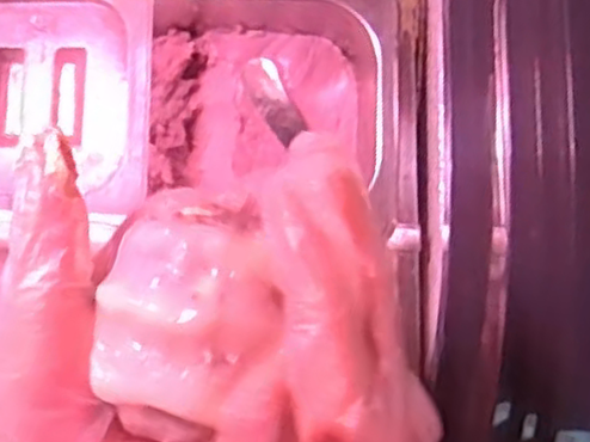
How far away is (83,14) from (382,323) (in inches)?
14.79

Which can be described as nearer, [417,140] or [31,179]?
[31,179]

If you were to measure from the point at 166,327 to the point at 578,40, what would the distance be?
10.18 inches

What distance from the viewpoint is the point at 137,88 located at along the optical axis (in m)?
0.557

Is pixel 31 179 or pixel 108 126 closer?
pixel 31 179

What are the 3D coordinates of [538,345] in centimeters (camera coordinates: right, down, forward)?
(12.2, 6.1, 43.2)

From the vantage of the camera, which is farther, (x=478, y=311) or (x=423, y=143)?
(x=423, y=143)

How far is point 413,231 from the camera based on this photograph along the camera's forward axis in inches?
21.73

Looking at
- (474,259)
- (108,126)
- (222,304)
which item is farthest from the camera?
(108,126)

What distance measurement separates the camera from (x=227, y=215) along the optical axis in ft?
1.046

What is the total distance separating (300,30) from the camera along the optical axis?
2.031 ft

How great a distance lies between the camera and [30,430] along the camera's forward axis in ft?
0.974

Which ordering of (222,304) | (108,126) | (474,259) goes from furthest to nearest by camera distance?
(108,126), (474,259), (222,304)

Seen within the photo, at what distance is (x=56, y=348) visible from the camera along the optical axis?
0.300 m

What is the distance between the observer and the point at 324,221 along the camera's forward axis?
284 mm

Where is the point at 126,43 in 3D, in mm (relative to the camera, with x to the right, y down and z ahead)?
(-118, -123, 559)

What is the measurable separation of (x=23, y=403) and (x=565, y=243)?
26.2cm

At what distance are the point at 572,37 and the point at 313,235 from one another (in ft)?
0.709

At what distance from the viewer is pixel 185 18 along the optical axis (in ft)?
2.014

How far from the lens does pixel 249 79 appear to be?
0.613 m

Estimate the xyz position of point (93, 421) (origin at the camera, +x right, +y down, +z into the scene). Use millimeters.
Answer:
(-74, 73, 308)

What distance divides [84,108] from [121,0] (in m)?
0.080

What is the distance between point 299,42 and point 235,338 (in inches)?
14.38
